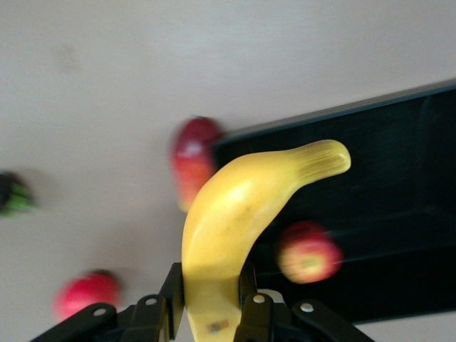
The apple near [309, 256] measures 0.07 m across.
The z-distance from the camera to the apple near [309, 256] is 0.33 m.
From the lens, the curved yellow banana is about 0.14 m away.
